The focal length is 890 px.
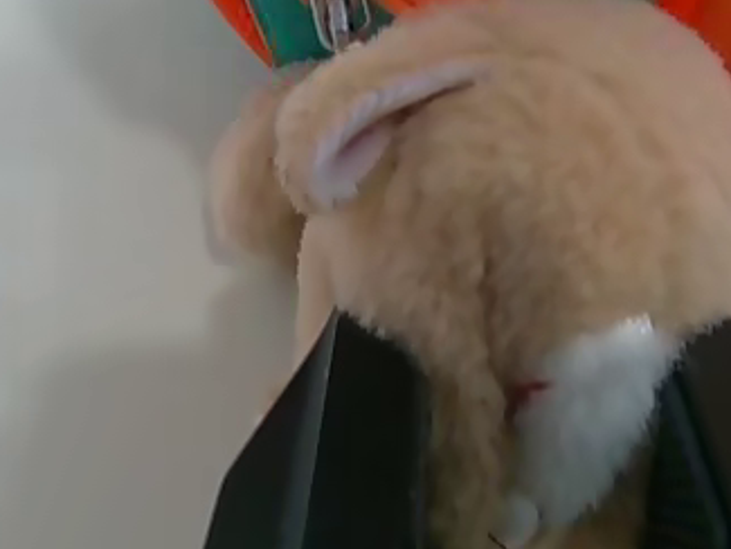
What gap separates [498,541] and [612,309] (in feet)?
0.072

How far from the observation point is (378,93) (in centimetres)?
7.5

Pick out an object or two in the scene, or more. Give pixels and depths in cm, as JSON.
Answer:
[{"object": "tan plush animal", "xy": [498, 253], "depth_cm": 7.1}]

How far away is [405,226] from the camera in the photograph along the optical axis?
7.4 centimetres

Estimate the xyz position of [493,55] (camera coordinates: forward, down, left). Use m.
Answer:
(0.077, -0.019, -0.011)

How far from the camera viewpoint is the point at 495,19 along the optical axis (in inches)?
3.16

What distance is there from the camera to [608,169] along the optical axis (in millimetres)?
71

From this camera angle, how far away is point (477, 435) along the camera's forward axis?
7.2 centimetres

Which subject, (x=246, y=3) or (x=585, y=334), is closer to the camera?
(x=585, y=334)

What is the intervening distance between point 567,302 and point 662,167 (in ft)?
0.048

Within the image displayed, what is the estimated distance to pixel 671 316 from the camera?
0.232 ft

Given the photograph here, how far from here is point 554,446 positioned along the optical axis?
71 millimetres

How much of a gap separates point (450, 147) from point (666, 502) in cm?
3.3

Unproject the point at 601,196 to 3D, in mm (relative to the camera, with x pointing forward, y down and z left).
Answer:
(70, -6, -19)

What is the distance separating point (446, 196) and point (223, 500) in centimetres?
2.9

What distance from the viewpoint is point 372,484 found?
0.209ft

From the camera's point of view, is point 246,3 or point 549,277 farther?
point 246,3
